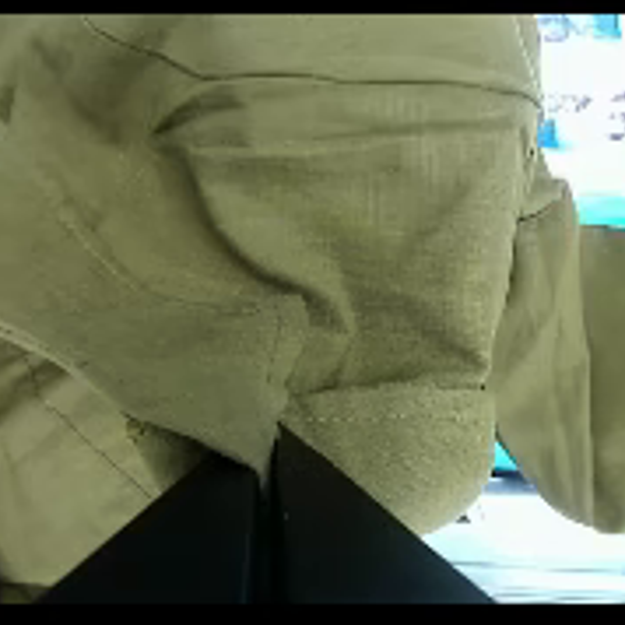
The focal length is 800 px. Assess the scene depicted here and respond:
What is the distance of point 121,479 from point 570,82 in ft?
0.825

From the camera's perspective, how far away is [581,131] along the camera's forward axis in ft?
1.064

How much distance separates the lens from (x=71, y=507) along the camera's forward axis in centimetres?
36.5

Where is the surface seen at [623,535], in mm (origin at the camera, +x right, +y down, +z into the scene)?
(138, 100, 364)

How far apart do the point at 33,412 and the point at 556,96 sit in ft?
0.830

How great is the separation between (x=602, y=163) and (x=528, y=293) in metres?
0.057

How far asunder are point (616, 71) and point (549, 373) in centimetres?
12.2

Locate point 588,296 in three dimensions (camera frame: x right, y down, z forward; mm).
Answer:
(113, -6, 341)

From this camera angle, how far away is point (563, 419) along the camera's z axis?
1.155 ft

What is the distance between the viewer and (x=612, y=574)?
37.0 cm

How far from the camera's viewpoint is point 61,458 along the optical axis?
356 millimetres

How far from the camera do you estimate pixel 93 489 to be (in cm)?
36.3

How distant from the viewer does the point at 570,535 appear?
1.205ft

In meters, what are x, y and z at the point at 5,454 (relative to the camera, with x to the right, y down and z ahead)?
(-0.138, 0.064, 0.352)

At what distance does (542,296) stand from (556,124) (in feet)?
0.222

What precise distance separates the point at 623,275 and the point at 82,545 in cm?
26.9

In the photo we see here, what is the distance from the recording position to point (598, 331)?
13.53 inches

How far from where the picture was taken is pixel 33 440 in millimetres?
352
